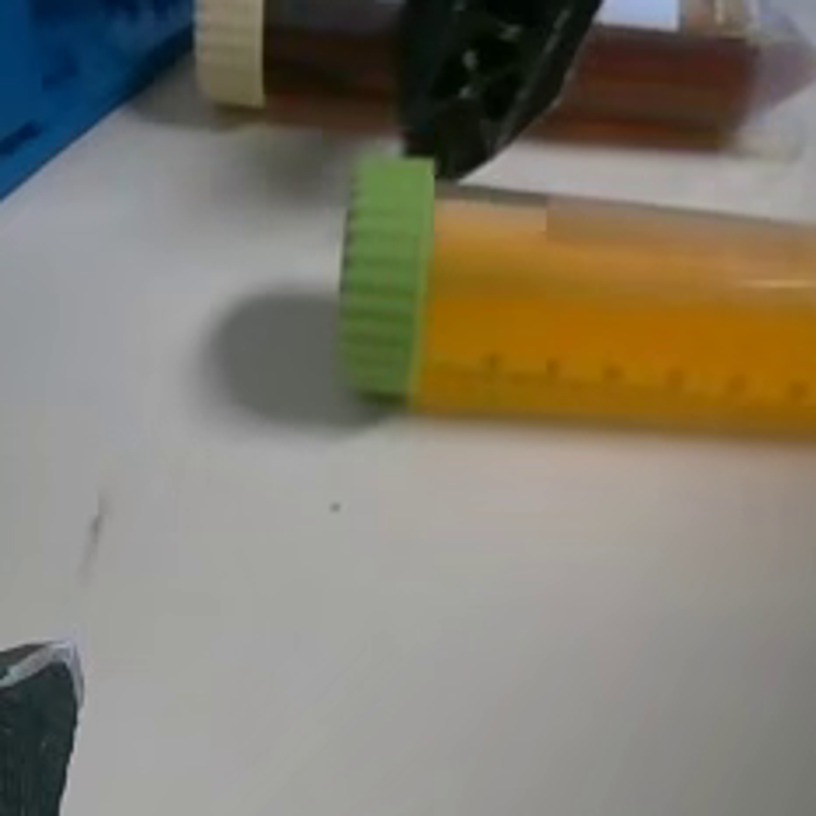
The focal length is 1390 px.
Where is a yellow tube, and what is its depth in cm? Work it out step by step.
Location: (485, 302)
Endpoints: (722, 428), (753, 223)
Apparent size = √((753 − 722)² + (428 − 223)²) = 207 px
Physical size ≈ 3.0 cm
Distance from the camera = focal length × physical size ÷ apparent size = 1390 × 3.0 ÷ 207 = 20.1 cm
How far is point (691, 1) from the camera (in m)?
0.250
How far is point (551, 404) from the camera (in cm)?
20.7
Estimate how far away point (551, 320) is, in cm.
19.6
